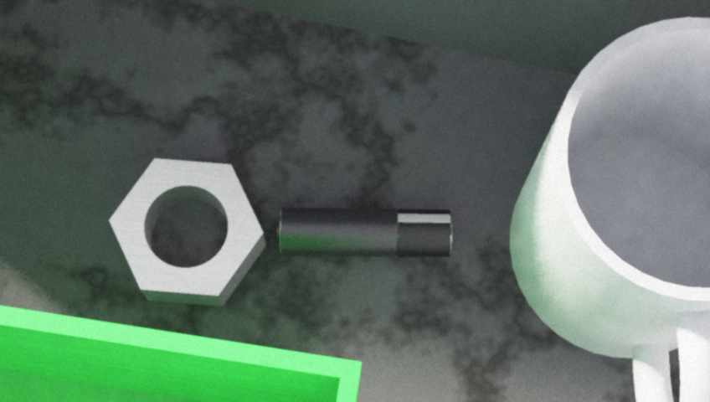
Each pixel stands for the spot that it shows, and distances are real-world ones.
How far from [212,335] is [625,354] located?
121mm

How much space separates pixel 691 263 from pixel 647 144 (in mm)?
38

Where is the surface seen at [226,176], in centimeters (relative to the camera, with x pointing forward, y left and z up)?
(50.5, 3.7, 0.7)

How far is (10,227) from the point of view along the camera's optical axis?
1.711 feet

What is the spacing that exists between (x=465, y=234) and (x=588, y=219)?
37 millimetres

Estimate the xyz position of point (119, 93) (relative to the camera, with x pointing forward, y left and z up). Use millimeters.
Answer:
(531, 72, 33)

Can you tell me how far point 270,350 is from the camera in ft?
1.293

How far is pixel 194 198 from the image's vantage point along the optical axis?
0.522 meters

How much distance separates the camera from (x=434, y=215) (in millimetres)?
510

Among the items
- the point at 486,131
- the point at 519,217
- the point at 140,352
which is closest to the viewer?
the point at 140,352

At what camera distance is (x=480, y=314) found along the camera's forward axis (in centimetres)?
51.8

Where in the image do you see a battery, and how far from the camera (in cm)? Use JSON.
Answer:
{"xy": [365, 232], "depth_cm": 50.8}

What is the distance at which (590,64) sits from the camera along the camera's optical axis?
0.420 m

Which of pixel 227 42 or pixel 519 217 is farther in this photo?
pixel 227 42

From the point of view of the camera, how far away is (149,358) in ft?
1.362

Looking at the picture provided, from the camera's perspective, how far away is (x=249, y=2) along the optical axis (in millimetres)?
530

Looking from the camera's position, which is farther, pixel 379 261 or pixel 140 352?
pixel 379 261

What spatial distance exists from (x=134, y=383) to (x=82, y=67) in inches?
4.10
